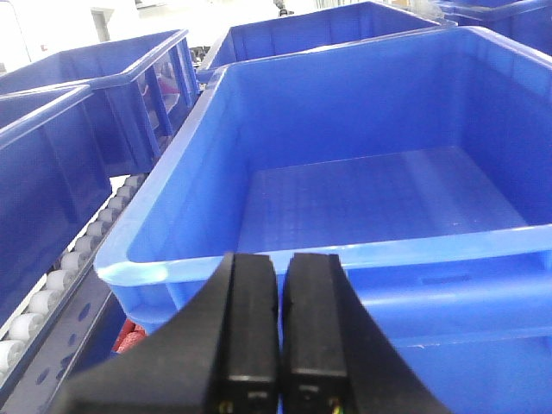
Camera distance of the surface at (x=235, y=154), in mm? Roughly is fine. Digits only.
517
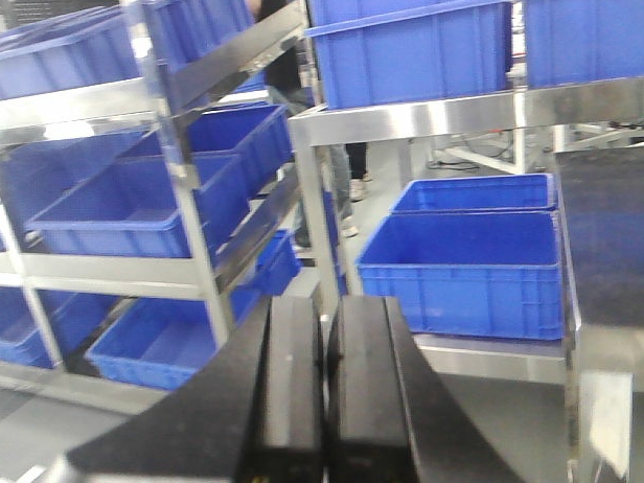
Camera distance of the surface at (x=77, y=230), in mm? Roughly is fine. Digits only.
1242
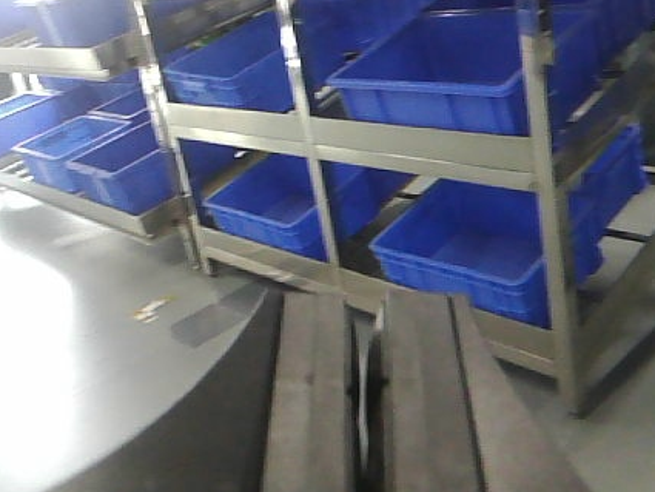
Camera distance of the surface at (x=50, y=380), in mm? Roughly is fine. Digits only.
2009
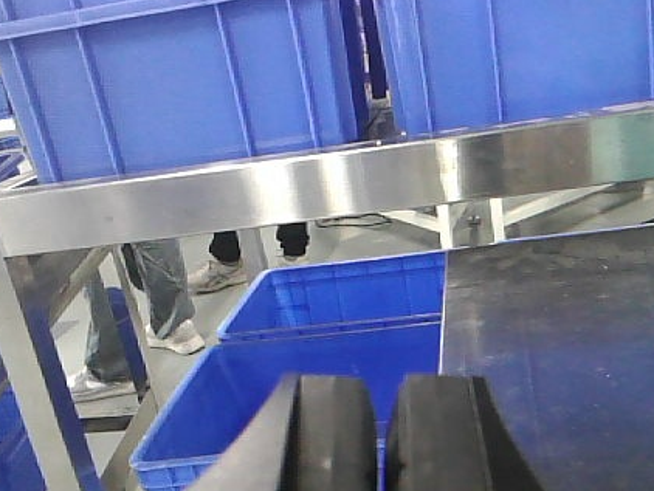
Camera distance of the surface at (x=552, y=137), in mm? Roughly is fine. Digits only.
631
